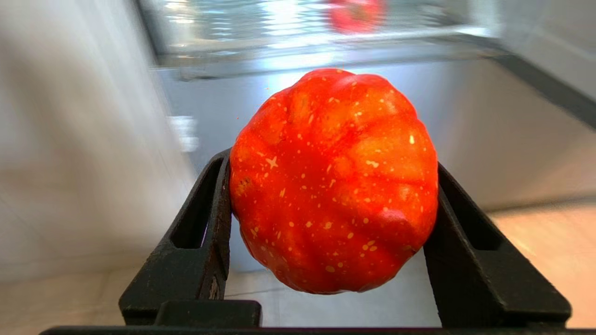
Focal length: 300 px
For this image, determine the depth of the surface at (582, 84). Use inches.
Depth: 13.2 inches.
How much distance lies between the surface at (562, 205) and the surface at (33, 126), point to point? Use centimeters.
Roughly 175.6 centimeters in a straight line.
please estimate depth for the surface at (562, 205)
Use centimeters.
Approximately 122.2 centimeters.
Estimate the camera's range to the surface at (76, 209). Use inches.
Somewhere near 32.4 inches.
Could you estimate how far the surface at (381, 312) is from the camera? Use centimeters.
Maybe 95.7 centimeters.
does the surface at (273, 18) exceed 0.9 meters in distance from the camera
nope
